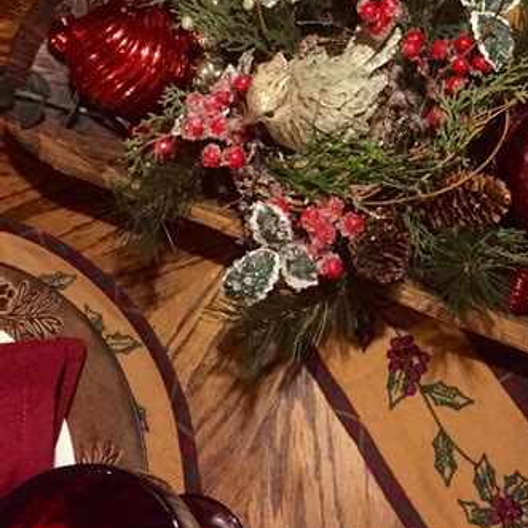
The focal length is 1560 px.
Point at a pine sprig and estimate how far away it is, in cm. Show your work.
Pixel: (350, 166)
Edges: (270, 168), (433, 166)
Apparent size = √((433 - 270)² + (168 - 166)²) = 163 px
True size ≈ 15.8 cm
Depth = focal length · true size / apparent size = 1560 · 15.8 / 163 = 151.2 cm
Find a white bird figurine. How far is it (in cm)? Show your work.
Pixel: (319, 91)
Edges: (249, 117), (397, 47)
Apparent size = √((397 - 249)² + (117 - 47)²) = 164 px
True size ≈ 15.8 cm
Depth = focal length · true size / apparent size = 1560 · 15.8 / 164 = 150.3 cm
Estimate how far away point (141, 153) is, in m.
1.588
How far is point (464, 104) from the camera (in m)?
1.511
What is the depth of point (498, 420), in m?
1.558
